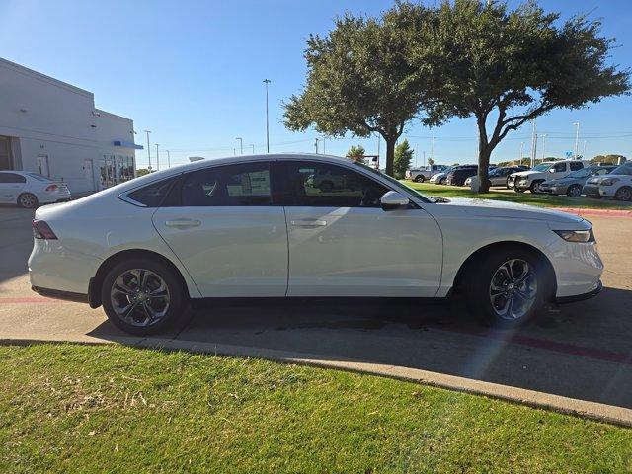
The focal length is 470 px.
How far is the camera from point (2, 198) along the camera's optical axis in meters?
18.2

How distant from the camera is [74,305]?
5367 millimetres

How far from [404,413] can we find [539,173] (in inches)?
1021

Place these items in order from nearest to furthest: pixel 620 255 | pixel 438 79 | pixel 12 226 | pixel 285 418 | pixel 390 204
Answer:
pixel 285 418
pixel 390 204
pixel 620 255
pixel 12 226
pixel 438 79

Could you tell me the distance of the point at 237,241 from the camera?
4.21m

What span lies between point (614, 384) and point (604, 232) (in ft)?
28.3

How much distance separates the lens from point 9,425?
278 centimetres

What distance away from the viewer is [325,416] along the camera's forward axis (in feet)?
9.29

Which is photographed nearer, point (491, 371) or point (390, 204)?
point (491, 371)

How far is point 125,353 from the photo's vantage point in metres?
3.77

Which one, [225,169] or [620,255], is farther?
[620,255]

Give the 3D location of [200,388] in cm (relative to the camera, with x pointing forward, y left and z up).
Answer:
(317, 77, -102)

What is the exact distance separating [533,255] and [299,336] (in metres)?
2.27

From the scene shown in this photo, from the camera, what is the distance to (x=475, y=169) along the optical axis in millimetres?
37688

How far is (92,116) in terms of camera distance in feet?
105

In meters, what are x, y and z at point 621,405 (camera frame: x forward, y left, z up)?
(3.04, -1.97, -1.09)

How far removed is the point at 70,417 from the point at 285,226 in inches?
85.0

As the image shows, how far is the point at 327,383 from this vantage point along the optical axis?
10.6 ft

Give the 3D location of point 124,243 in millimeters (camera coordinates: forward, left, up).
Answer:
(4176, 1693, -57)

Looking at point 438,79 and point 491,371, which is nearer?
point 491,371

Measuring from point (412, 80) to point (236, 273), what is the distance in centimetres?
1781

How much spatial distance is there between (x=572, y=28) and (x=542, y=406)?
2106cm

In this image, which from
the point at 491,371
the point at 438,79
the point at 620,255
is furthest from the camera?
the point at 438,79
